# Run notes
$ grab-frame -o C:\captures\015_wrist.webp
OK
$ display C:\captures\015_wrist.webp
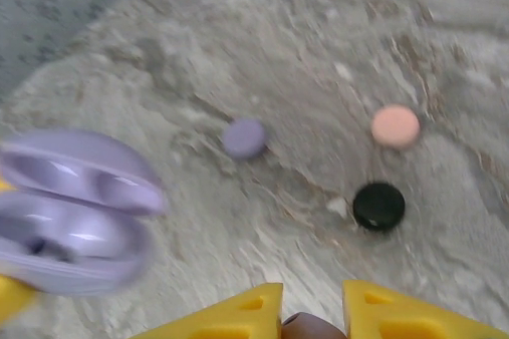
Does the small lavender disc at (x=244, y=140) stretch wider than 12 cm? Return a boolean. False
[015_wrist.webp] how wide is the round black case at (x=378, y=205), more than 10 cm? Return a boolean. False
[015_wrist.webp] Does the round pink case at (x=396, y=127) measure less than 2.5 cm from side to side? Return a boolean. False
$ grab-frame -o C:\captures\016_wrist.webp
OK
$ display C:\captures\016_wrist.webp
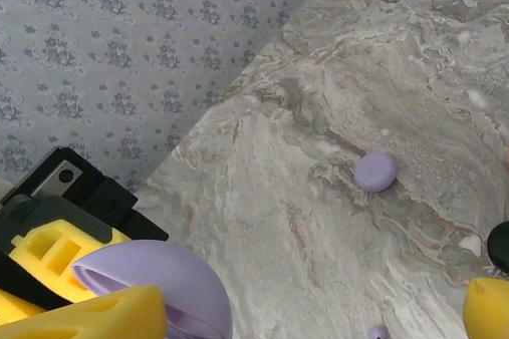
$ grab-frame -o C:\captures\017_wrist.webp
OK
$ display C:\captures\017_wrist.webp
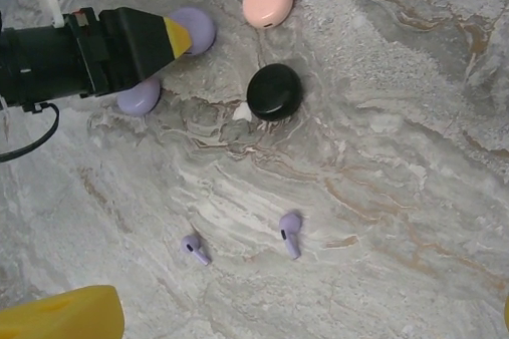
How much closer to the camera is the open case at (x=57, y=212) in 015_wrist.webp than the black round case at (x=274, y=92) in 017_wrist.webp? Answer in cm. 21.1 cm
